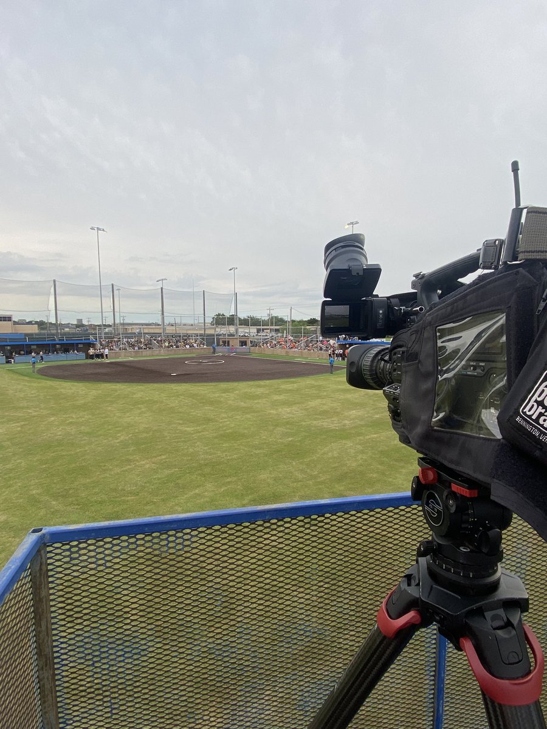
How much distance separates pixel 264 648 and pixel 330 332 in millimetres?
1450

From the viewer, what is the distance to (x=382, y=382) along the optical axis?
1.34m

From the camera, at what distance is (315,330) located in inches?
1592

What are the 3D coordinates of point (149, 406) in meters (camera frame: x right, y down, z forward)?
(-3.81, 1.28, 11.48)

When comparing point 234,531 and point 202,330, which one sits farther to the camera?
point 202,330

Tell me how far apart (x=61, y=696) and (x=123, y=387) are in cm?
1545

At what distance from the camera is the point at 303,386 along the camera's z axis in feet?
50.5

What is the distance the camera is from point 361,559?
66.1 inches

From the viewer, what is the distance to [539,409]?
545mm

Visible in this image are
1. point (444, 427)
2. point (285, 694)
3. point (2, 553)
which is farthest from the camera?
point (2, 553)

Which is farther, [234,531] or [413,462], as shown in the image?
[413,462]

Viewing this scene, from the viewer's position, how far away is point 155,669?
1.60 m

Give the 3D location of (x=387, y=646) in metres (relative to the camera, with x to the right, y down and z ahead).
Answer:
(0.33, 0.82, 1.09)

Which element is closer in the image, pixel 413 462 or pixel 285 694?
pixel 285 694

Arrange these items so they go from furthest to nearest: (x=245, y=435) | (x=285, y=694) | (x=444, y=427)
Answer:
(x=245, y=435)
(x=285, y=694)
(x=444, y=427)

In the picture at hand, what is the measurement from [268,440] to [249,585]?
5803mm

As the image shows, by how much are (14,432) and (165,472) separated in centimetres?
496

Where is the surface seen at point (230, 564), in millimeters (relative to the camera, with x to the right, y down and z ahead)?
(-177, 823, 1542)

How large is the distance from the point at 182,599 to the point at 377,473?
429cm

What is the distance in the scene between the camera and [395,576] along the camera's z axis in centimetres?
173

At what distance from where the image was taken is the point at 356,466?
5793 millimetres

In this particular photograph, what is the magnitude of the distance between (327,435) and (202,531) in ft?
21.4

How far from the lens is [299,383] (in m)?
16.3
